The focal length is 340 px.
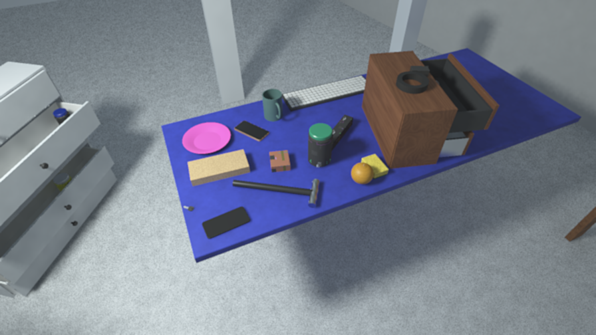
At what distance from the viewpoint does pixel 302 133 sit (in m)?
1.430

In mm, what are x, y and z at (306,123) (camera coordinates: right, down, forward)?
(36, -188, 1473)

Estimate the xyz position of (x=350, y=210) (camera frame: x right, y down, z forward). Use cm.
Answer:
(30.5, 24.7, 197.2)

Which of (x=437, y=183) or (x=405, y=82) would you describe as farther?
(x=437, y=183)

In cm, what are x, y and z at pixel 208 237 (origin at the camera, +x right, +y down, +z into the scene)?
(-28.0, 22.0, 107.3)

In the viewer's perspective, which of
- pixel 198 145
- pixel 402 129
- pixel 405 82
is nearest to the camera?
pixel 402 129

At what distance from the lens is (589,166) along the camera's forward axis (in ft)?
7.212

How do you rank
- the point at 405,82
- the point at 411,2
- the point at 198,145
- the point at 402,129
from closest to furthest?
the point at 402,129
the point at 405,82
the point at 198,145
the point at 411,2

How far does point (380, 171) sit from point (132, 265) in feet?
4.389

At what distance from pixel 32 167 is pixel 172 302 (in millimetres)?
842

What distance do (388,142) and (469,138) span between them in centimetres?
29.2

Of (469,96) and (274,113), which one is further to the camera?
(274,113)

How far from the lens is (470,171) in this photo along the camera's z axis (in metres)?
2.179

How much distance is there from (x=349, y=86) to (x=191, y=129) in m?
0.759

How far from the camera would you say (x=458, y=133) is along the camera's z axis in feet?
4.270

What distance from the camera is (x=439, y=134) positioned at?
46.75 inches

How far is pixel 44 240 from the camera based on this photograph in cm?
162.5

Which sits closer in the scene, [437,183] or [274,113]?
[274,113]

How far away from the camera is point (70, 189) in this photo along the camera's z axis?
68.19 inches

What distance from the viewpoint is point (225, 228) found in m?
1.094

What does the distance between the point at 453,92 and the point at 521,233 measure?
99.8 cm

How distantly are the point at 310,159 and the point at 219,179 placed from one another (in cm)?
34.3

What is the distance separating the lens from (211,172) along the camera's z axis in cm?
123.2
